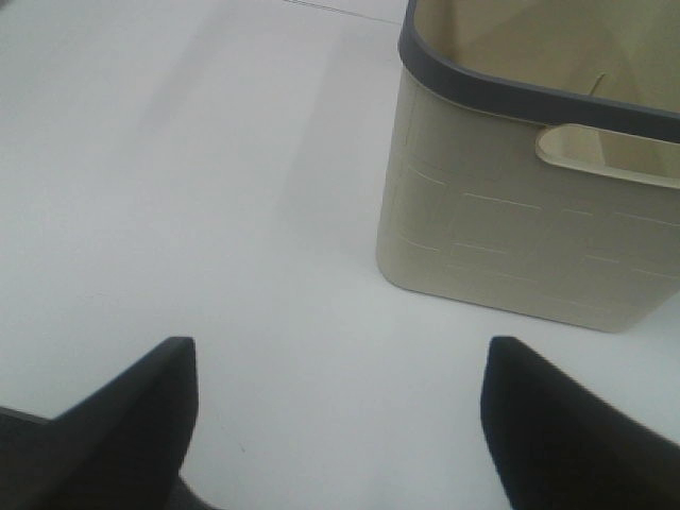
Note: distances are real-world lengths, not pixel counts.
* **dist pixel (536,149) to pixel (431,116):** 6 centimeters.
* **range to pixel (155,117):** 55 centimeters.
* **farther object (pixel (476,221) | pixel (515,385)):** Pixel (476,221).
